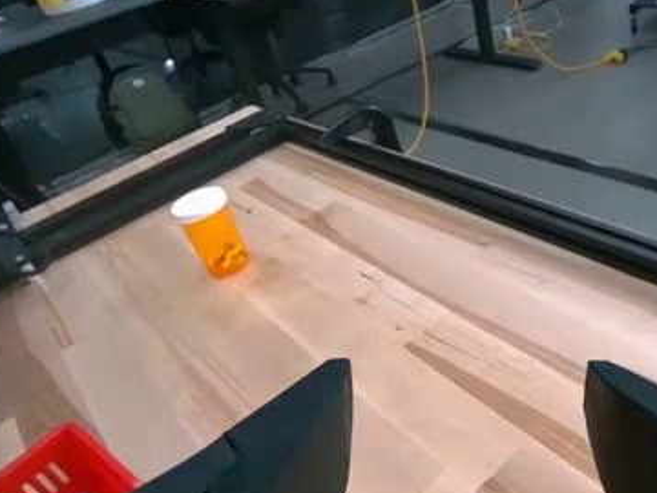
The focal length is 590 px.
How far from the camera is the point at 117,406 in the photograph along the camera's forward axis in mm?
429

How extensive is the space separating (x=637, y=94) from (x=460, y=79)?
1.020 meters

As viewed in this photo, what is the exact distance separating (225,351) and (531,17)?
3.873 m

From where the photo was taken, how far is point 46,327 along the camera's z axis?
550 millimetres

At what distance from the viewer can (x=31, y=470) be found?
32.4 centimetres

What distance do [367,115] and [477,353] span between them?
37.5 centimetres

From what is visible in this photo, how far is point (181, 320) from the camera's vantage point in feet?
1.619

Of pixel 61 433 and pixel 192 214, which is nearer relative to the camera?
pixel 61 433

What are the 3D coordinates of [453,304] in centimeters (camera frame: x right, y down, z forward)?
(8.8, 4.0, 40.5)

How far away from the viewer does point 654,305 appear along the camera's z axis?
1.122ft

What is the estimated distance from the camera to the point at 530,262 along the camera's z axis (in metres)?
0.416

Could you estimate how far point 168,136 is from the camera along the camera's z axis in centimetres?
355.8

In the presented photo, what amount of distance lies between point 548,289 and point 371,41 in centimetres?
359.1

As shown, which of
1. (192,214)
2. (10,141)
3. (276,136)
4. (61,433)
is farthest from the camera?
(10,141)

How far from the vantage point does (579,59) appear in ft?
9.984

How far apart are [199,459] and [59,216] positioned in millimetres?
690

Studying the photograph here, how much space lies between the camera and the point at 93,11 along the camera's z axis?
1.112 m

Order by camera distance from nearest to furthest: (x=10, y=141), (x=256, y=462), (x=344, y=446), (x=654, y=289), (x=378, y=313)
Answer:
(x=256, y=462)
(x=344, y=446)
(x=654, y=289)
(x=378, y=313)
(x=10, y=141)

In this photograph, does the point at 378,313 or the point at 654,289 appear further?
the point at 378,313

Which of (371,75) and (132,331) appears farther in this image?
(371,75)

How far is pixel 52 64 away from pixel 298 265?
0.782 m

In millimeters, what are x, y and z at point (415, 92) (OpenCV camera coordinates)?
(497, -863, 3346)

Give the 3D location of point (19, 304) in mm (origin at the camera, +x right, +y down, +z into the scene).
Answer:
(-285, 55, 600)
